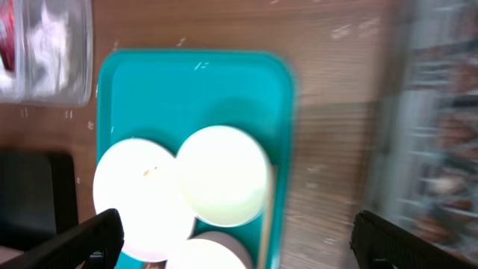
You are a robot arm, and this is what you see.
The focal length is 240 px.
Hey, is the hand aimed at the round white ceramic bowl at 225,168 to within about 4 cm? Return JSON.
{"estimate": false}

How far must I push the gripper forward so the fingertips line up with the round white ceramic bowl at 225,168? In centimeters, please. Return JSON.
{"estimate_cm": 16.7}

